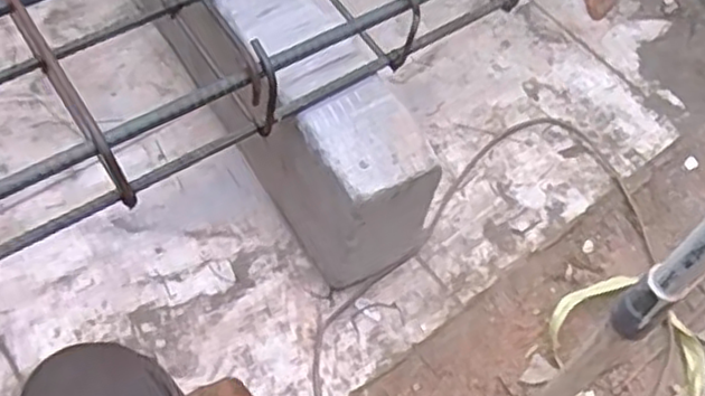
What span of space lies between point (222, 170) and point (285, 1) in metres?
0.211

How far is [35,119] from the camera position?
88.6 centimetres

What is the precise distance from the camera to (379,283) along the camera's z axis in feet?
2.734

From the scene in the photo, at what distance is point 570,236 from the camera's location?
2.931 ft

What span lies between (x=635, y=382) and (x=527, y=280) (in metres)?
0.163

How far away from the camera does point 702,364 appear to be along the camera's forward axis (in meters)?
0.880

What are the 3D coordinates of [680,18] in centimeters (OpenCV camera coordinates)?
(45.3, -24.8, 107.1)

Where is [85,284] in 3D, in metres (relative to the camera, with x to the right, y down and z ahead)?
(-0.271, 0.088, 0.794)

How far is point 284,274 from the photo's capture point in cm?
82.4

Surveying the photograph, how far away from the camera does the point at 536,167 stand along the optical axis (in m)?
0.931

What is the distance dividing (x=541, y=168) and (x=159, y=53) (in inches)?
18.95

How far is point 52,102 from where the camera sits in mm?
898

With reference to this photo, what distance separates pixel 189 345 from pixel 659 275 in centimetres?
44.8

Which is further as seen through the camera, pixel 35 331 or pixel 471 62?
pixel 471 62

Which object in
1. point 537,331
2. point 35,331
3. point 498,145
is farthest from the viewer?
point 498,145

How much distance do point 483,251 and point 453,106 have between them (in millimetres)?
197

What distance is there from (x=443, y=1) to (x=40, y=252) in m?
0.581

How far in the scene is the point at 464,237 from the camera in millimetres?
872

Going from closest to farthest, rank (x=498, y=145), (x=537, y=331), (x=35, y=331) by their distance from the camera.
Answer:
(x=35, y=331), (x=537, y=331), (x=498, y=145)

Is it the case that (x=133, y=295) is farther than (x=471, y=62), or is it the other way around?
(x=471, y=62)

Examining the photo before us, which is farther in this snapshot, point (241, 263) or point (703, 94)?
point (703, 94)

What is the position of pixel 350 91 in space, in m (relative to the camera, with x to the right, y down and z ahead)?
(-0.002, -0.098, 0.711)

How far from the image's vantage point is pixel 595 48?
103.8 centimetres
